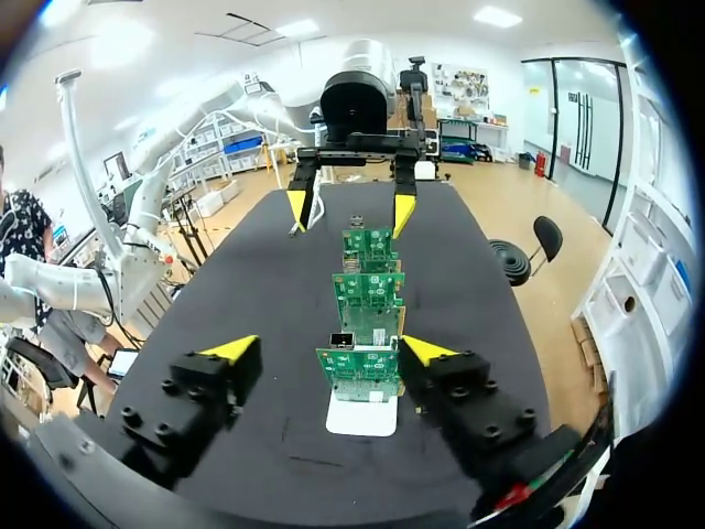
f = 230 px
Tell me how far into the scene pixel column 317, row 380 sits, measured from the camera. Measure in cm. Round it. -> roughly 27 centimetres
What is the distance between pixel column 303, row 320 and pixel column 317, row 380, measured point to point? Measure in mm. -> roughly 109 millimetres
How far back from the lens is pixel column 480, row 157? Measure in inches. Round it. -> roughly 126 inches
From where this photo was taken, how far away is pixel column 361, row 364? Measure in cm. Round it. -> roughly 16 centimetres
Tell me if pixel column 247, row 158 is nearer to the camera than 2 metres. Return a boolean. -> false
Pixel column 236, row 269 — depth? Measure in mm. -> roughly 487 millimetres
